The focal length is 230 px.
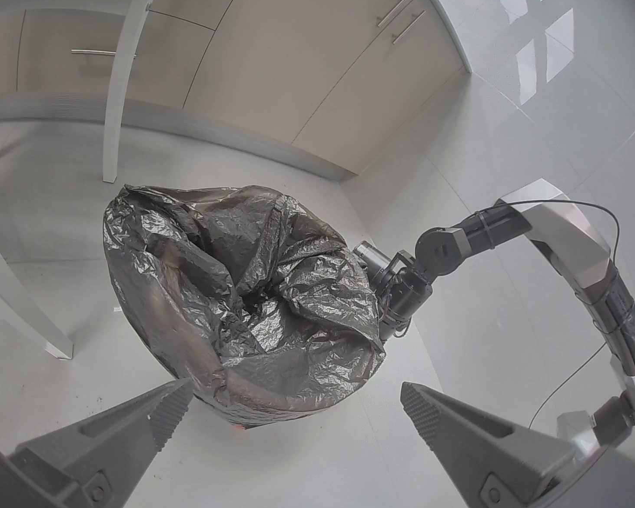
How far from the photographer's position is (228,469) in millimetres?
232

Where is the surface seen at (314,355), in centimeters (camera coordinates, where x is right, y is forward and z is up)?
(-0.1, 17.8, -8.5)

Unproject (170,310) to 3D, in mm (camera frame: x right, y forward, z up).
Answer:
(-86, 112, -32)

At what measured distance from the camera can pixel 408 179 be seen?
0.890m

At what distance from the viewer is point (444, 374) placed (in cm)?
73.7

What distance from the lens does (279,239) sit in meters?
0.262

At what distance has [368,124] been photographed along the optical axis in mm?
798

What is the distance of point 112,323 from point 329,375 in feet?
1.089

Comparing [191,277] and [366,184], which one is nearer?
[191,277]

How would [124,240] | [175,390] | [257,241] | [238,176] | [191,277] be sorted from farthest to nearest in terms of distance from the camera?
[238,176]
[257,241]
[191,277]
[124,240]
[175,390]

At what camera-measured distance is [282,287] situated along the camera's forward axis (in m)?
0.266

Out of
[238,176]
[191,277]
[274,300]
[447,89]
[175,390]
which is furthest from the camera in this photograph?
[447,89]

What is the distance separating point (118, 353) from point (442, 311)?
3.090 feet

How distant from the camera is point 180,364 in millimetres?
116

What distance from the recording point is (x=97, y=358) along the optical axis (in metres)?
0.207

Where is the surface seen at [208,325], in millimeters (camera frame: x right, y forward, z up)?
(-68, 127, -45)

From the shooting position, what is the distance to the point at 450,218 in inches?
30.63

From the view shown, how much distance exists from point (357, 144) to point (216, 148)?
1.787 ft

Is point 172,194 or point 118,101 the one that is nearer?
point 172,194

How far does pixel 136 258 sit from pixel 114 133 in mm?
388

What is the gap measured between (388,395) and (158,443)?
63.8 centimetres

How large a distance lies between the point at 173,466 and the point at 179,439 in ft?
0.137

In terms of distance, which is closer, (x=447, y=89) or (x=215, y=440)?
(x=215, y=440)
